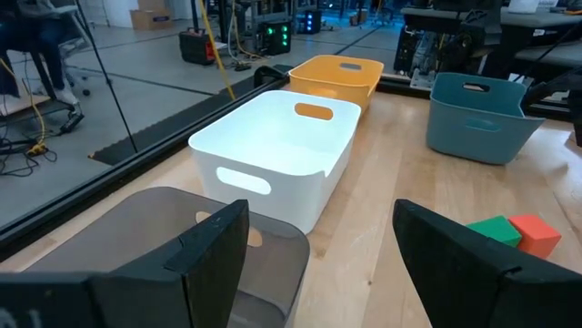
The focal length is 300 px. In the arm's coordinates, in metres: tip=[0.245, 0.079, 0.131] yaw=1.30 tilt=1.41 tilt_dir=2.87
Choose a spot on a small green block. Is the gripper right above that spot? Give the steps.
Small green block: at (496, 228)
Where the gripper would land: below the picture
Error right in the picture ≈ 0.186 m
Error up in the picture ≈ 0.130 m
Picture right, in the arm's axes = (cos(yaw), sin(yaw)) = (cos(1.30), sin(1.30)) = (0.267, 0.964)
Picture up, in the arm's axes = (-sin(yaw), cos(yaw)) = (-0.964, 0.267)
Move = error right × picture right + error up × picture up = 0.186 × (0.267, 0.964) + 0.130 × (-0.964, 0.267) = (-0.076, 0.214) m
New position = tip + move = (0.245, 0.079) + (-0.076, 0.214) = (0.169, 0.293) m
Length of the move = √((-0.076)² + 0.214²) = 0.227 m
Lined up (within 0.02 m)? 0.227 ≥ 0.02, so no
